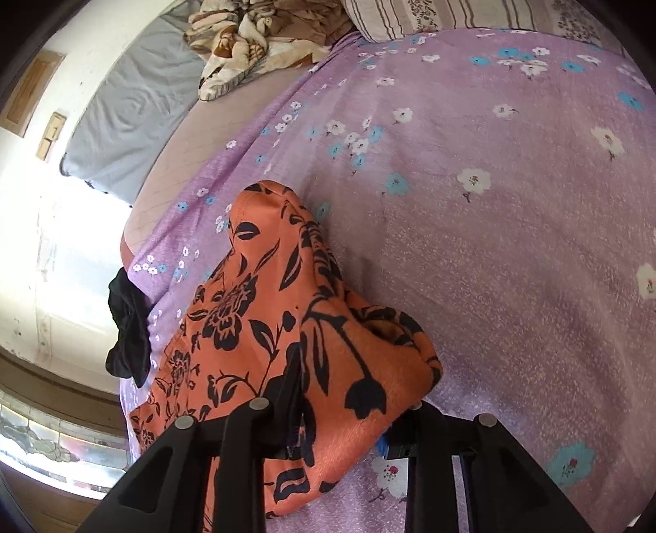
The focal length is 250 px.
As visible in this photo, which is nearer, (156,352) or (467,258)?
(467,258)

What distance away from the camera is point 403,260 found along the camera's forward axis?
0.478 ft

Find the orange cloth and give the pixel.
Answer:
(263, 328)

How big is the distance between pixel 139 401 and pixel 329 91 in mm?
817

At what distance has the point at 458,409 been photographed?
0.309 ft

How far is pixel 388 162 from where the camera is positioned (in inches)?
7.34

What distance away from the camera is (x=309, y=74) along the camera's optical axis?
15.03 inches

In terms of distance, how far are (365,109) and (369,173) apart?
12.2cm

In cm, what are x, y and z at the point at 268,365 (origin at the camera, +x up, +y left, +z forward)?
(-4.8, 3.9, 14.6)

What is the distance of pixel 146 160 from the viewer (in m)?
0.466

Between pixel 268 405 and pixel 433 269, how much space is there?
106mm

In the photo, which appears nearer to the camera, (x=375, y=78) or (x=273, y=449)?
(x=273, y=449)

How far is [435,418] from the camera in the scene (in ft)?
0.226

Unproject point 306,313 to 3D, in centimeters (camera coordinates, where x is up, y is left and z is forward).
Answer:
(-1.1, 1.0, 10.2)

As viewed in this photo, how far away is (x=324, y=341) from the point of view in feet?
0.294

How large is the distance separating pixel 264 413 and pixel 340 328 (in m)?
0.040

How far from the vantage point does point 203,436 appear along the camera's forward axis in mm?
64

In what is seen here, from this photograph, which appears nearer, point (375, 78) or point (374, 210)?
point (374, 210)
